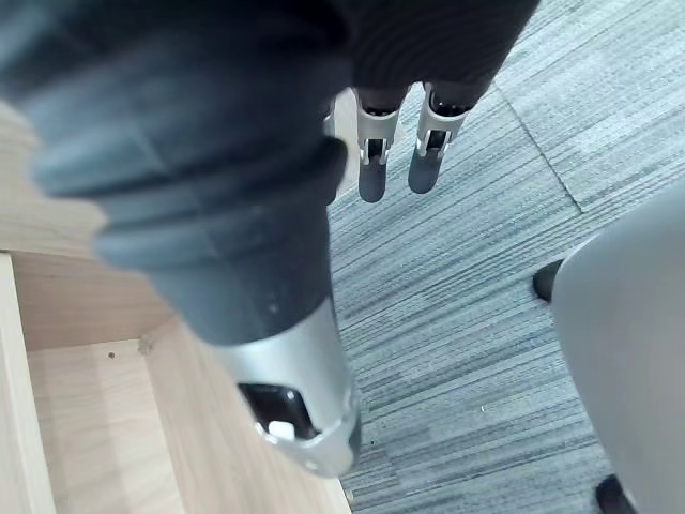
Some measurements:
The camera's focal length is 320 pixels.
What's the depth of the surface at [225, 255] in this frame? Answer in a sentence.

From the look of it, the surface at [225, 255] is 5.7 cm from the camera.

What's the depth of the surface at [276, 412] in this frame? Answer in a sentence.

From the look of it, the surface at [276, 412] is 7.5 cm from the camera.

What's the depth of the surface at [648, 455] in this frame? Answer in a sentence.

From the look of it, the surface at [648, 455] is 17.3 cm from the camera.

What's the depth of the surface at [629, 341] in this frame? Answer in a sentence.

From the look of it, the surface at [629, 341] is 17.4 cm from the camera.

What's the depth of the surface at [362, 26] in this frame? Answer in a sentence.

From the look of it, the surface at [362, 26] is 6.1 cm from the camera.

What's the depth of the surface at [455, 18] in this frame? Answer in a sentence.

From the look of it, the surface at [455, 18] is 6.5 cm from the camera.

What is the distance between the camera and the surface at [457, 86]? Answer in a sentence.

The surface at [457, 86] sits 10.7 cm from the camera.

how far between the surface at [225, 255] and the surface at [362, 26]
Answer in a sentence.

Between the surface at [225, 255] and the surface at [362, 26], the distance is 5.0 cm.

